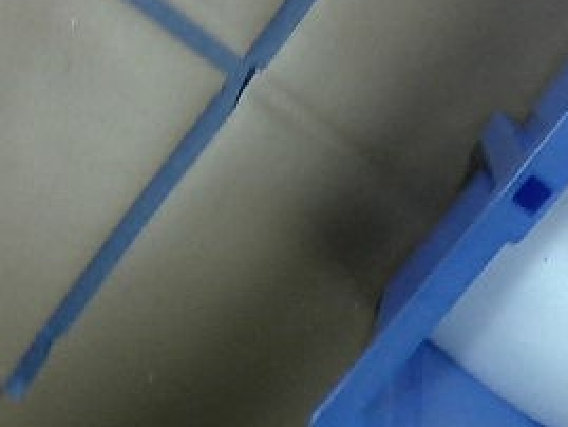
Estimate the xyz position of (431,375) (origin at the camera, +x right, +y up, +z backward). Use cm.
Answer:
(5.7, -6.2, -37.1)

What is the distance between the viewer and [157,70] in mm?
418

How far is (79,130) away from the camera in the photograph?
1.407 feet

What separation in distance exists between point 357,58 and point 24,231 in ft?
0.537

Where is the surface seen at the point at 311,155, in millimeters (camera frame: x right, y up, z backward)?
(12, 24, -415)

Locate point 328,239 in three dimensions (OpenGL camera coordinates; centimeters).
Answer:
(1.9, -1.1, -42.2)

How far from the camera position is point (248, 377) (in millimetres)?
442

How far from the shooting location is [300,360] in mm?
436

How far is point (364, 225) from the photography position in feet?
1.372

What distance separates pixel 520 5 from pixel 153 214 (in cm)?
17.8

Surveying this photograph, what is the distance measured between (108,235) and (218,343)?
6.7 centimetres

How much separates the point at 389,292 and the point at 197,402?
105mm

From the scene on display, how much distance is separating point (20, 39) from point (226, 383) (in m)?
0.170

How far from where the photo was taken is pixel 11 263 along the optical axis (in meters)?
0.447

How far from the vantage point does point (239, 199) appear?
1.392 feet

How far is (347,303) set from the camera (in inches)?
16.82

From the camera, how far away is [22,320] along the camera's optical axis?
1.485 feet

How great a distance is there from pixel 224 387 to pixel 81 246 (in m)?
0.088
